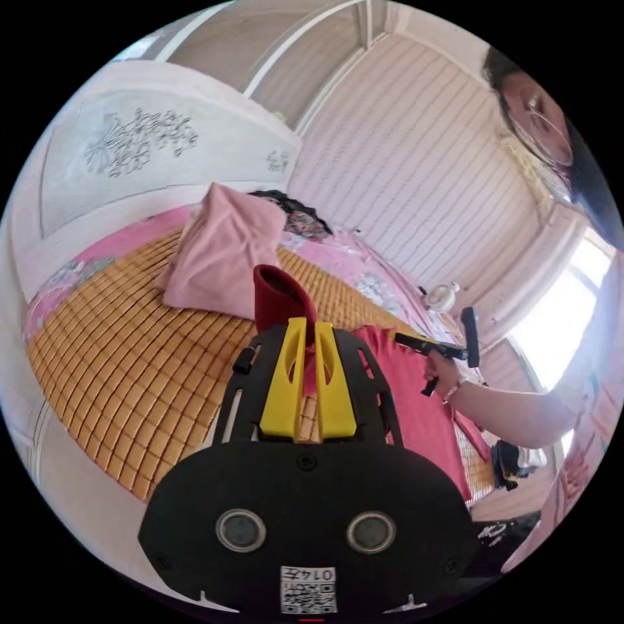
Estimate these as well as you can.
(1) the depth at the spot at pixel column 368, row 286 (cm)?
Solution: The camera is 94.1 centimetres from the spot at pixel column 368, row 286.
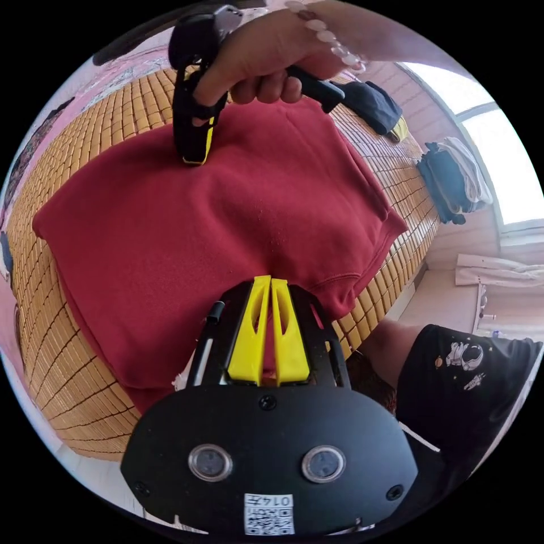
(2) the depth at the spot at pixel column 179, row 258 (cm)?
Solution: The camera is 12.4 centimetres from the spot at pixel column 179, row 258.
